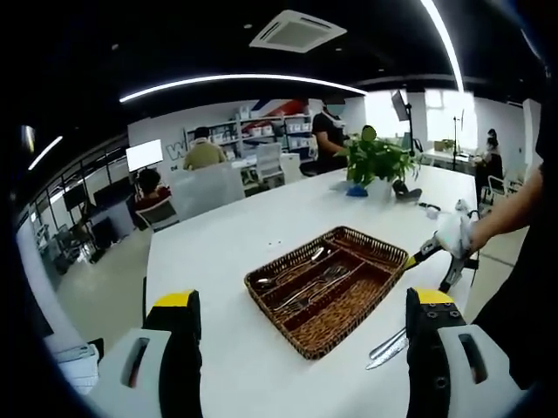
- Depth estimate for pixel (333,271), please.
(1) 46 cm
(2) 86 cm
- 1
- Give me the direct distance from pixel (152,138) to pixel (302,240).
(1) 1050 cm
(2) 1953 cm
(3) 564 cm
(4) 303 cm
- 3
- distance camera pixel (322,241)
(1) 13 cm
(2) 6 cm
(3) 27 cm
(4) 54 cm
- 4
- Report the depth value at pixel (239,364).
(1) 49 cm
(2) 99 cm
(3) 24 cm
(4) 200 cm
- 3
- Which one's nearer, pixel (302,240) or pixel (217,194)?
(1) pixel (302,240)
(2) pixel (217,194)
- 1
